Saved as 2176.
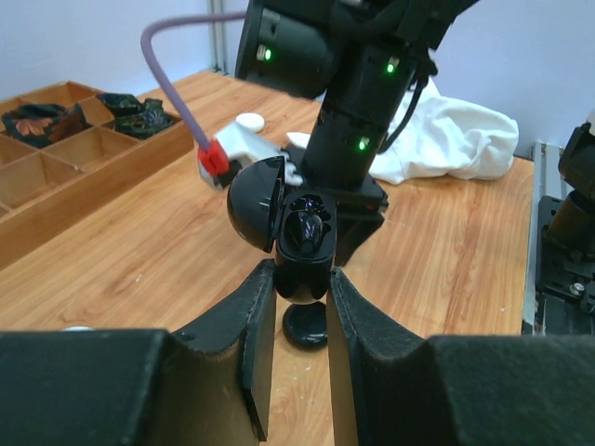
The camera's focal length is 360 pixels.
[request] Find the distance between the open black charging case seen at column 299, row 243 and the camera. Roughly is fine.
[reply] 0.12 m
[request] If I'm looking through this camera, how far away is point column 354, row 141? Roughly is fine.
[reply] 0.27 m
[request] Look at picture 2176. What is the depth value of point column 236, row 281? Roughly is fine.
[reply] 0.37 m
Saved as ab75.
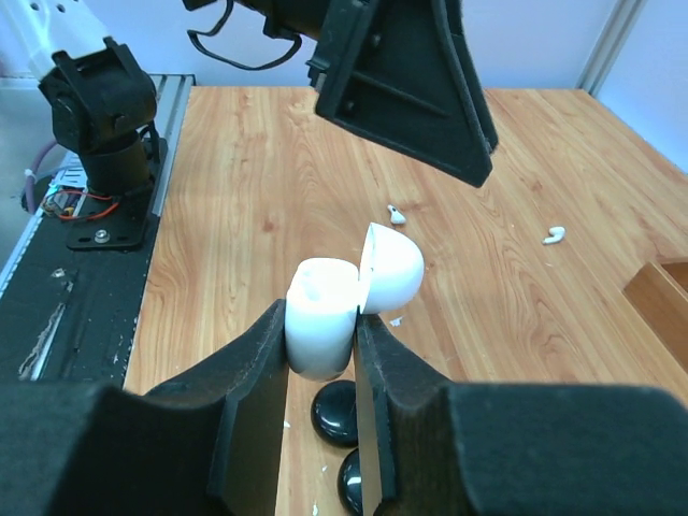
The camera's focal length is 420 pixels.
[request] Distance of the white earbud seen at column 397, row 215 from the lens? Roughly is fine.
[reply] 0.47 m
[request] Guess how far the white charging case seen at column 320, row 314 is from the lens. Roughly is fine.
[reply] 0.12 m
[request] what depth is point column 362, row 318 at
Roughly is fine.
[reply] 0.12 m
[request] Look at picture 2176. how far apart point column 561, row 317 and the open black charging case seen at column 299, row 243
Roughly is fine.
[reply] 0.37 m
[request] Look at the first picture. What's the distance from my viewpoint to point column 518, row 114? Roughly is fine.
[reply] 0.67 m
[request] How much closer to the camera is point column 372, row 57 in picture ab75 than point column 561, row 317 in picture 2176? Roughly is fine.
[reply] 0.18 m
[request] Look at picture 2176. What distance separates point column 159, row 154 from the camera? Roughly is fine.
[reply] 0.50 m
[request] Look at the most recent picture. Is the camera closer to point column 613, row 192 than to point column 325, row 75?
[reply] no
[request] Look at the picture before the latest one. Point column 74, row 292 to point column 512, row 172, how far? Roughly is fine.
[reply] 0.62 m
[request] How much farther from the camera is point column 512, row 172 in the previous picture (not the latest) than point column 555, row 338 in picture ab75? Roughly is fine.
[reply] 0.20 m
